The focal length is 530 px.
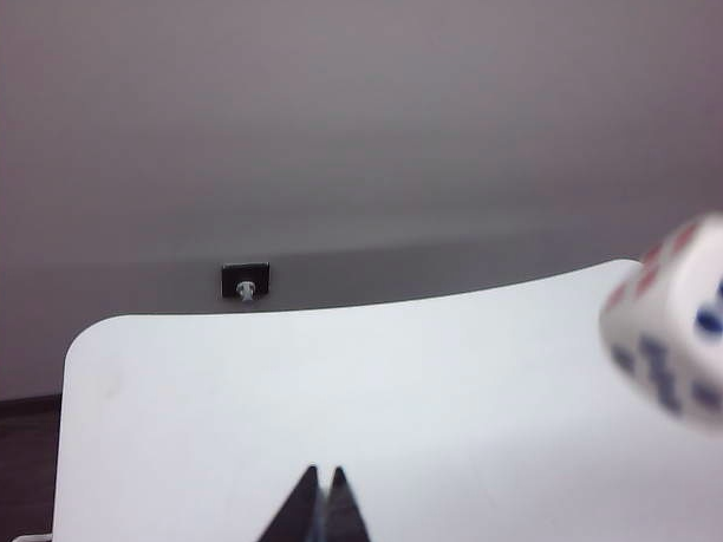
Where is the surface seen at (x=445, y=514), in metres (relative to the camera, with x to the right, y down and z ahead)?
(0.072, 0.207, 0.456)

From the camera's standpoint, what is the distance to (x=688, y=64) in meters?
0.911

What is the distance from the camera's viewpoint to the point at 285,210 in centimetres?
93.0

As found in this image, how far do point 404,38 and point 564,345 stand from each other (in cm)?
47.1

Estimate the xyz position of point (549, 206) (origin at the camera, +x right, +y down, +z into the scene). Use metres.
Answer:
(0.386, -0.133, 1.092)

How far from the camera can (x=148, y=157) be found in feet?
2.602

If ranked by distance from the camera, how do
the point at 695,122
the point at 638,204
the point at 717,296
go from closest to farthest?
the point at 717,296 < the point at 695,122 < the point at 638,204

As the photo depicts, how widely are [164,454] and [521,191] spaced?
0.817 m

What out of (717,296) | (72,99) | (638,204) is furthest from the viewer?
(638,204)

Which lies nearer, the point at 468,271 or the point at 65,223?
the point at 65,223

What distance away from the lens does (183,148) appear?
0.796m

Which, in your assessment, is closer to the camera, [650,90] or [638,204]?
[650,90]

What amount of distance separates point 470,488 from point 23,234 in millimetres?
754

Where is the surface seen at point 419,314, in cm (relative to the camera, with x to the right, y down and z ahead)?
(6.7, 5.0, 60.9)

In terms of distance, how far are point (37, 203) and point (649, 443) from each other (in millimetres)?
855

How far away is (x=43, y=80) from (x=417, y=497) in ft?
2.152

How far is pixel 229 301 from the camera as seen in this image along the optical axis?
106.1 centimetres

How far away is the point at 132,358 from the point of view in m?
0.513

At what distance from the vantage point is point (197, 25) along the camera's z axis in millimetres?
679

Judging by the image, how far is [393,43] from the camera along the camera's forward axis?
29.83 inches

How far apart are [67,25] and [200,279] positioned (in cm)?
47.5

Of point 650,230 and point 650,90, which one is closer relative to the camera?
point 650,90

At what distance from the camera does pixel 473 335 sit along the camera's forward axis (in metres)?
0.601
